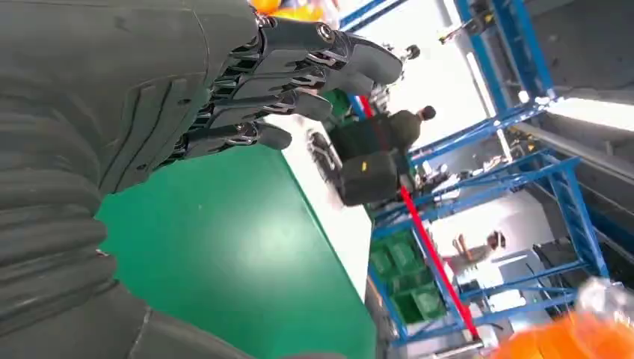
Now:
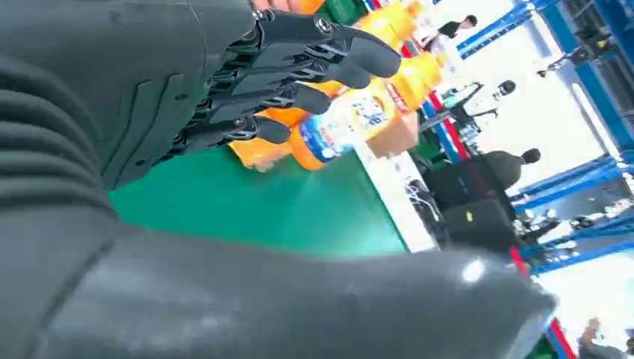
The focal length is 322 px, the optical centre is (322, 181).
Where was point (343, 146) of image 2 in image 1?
hidden
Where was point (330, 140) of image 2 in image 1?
hidden
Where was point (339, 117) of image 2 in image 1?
hidden
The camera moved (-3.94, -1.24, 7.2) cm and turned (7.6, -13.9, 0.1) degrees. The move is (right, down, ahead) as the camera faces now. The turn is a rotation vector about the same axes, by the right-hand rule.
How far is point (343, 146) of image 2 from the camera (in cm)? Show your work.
Same point in image 1: hidden, so can't triangulate
Depth by eye ≈ 45.2 cm
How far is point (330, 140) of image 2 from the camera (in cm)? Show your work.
Same point in image 1: hidden, so can't triangulate
Depth by eye ≈ 44.3 cm
